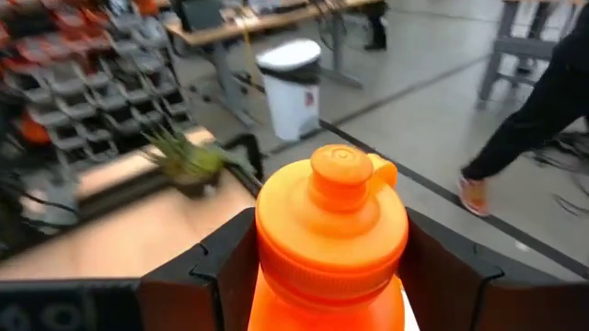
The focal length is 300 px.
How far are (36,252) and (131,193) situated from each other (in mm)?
165

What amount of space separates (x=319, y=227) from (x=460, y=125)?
2187 mm

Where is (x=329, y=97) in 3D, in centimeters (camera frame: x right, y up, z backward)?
(26.1, 58.0, -243.6)

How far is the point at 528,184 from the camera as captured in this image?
5.057 ft

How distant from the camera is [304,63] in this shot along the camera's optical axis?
1.762m

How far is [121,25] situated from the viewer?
173.0cm

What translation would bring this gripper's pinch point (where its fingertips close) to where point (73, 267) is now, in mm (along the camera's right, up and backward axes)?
(-356, -135, -344)

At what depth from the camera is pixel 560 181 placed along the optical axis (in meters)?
1.530

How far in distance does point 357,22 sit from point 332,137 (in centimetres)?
227.1

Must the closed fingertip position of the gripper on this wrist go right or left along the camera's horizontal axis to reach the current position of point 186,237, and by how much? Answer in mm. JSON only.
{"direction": "left", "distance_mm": 190}

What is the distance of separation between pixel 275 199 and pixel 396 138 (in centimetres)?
193.8

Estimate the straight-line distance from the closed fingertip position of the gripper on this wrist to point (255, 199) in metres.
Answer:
0.441

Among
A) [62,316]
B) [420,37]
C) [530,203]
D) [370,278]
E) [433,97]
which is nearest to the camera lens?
[62,316]

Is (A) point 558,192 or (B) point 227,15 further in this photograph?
(B) point 227,15

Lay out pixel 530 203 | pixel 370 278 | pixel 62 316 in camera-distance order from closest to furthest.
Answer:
1. pixel 62 316
2. pixel 370 278
3. pixel 530 203

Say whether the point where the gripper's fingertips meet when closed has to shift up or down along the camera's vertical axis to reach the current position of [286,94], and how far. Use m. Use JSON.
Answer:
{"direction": "up", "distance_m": 0.470}

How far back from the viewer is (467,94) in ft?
7.452

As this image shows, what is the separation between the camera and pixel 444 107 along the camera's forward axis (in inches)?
84.77

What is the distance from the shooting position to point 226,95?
8.259 ft

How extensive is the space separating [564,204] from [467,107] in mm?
937

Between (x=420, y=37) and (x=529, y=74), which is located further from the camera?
(x=420, y=37)

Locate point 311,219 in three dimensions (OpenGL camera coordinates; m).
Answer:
(0.004, -0.014, -0.084)

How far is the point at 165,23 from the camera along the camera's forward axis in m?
2.099

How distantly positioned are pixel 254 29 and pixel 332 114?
0.805 m

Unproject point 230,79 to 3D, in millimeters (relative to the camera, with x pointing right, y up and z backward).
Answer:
(-547, 726, -2438)

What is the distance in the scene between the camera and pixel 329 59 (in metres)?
2.895

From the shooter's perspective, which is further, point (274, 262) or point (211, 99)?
point (211, 99)
